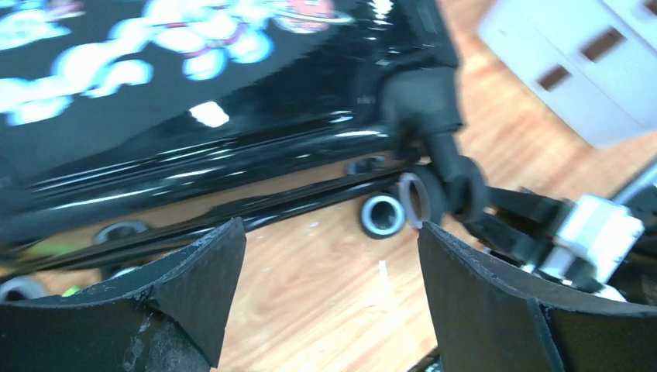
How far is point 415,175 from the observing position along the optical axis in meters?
0.253

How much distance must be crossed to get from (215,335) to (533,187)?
49.0 cm

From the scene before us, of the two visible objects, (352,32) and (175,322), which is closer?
(175,322)

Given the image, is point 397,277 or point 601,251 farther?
point 397,277

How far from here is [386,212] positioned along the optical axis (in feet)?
1.294

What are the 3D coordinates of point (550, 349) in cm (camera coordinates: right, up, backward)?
(3.9, -2.9, -6.0)

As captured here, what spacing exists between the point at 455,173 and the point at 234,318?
30.5cm

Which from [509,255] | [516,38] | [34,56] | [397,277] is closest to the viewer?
[34,56]

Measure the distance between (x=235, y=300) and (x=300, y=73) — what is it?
29.0cm

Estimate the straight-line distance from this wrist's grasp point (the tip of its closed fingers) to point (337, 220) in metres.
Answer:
0.283

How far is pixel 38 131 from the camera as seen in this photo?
18.7 centimetres

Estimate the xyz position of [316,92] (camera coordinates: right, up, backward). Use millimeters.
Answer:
(-12, 64, -219)

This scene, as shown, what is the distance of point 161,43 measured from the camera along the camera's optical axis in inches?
8.20

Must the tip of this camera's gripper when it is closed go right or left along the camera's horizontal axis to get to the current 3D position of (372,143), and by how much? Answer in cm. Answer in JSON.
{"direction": "right", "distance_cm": 2.7}

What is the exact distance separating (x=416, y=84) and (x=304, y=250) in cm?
25.8

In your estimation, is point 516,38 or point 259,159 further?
point 516,38

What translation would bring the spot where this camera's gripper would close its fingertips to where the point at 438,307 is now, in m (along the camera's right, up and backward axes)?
(0.039, -0.025, 0.029)

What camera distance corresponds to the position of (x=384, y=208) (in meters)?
0.395

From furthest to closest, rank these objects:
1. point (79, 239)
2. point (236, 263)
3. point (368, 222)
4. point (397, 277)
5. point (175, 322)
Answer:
1. point (397, 277)
2. point (368, 222)
3. point (79, 239)
4. point (236, 263)
5. point (175, 322)

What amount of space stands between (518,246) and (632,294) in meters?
0.092

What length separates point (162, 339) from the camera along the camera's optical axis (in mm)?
76

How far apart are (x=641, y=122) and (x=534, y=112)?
0.404 feet

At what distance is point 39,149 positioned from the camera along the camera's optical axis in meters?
0.187

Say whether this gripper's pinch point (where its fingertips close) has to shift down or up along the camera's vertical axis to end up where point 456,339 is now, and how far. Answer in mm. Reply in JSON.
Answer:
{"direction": "down", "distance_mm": 29}

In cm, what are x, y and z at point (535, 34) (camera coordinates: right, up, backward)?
(27.0, 20.8, -44.4)

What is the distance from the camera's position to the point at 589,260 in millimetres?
223

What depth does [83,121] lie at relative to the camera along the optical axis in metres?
0.192
